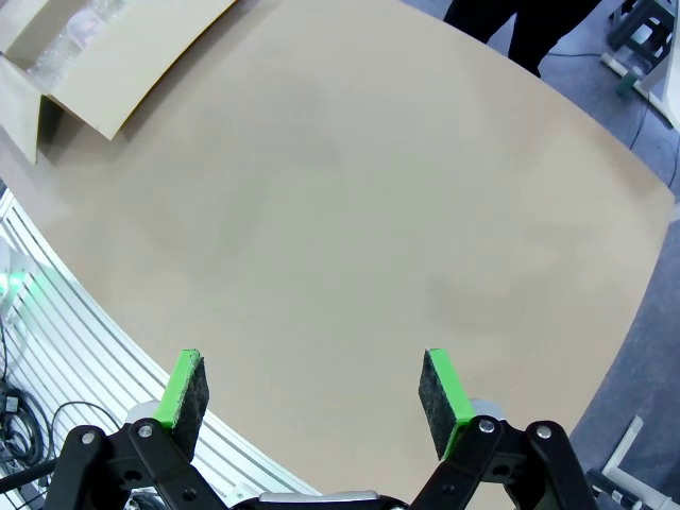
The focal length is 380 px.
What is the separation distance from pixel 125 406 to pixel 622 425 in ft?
5.145

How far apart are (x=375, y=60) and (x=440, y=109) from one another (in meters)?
0.111

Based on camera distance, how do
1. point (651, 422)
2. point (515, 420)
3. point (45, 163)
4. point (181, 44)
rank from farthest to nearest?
1. point (651, 422)
2. point (45, 163)
3. point (181, 44)
4. point (515, 420)

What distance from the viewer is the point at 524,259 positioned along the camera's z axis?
41.1 centimetres

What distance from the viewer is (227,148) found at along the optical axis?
450mm

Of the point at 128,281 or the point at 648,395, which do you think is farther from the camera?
the point at 648,395

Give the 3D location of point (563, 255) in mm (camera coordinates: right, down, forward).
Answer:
(268, -10, 408)

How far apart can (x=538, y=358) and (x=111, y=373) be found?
26.02 inches

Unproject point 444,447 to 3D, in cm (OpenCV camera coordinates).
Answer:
(3.2, 5.7, 10.7)

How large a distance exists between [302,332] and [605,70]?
72.07 inches

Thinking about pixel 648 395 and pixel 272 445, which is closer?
pixel 272 445

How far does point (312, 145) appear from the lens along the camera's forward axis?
0.442 meters

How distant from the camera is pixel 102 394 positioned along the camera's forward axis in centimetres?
57.0

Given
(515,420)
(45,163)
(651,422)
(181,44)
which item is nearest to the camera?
(515,420)

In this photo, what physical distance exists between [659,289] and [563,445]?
1594 mm

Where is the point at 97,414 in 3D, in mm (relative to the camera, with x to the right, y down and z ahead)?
(-445, 277, 566)

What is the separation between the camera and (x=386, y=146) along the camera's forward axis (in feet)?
1.448

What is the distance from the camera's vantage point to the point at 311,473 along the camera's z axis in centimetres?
39.6

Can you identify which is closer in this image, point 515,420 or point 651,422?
point 515,420

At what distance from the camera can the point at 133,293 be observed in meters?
0.443

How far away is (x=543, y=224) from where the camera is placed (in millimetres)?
415

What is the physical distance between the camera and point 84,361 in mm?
579

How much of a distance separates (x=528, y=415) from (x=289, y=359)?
28.5 cm
